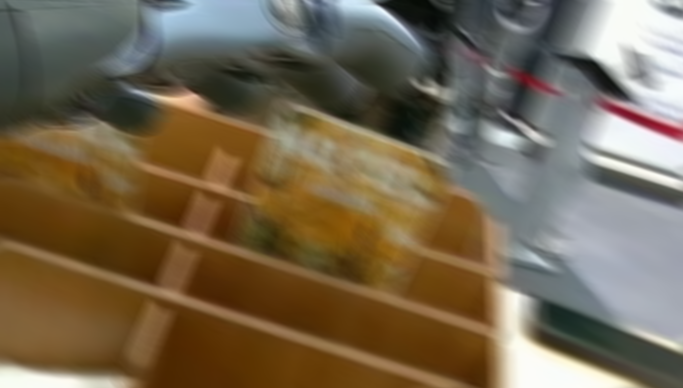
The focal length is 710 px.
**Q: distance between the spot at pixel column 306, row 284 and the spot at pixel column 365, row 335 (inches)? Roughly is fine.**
1 inch

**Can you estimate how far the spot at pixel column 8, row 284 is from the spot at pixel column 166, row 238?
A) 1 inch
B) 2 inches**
B) 2 inches

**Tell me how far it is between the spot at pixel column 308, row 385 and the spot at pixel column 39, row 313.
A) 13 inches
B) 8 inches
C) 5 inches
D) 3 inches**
D) 3 inches

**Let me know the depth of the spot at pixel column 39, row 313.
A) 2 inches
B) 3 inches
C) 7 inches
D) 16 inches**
C) 7 inches

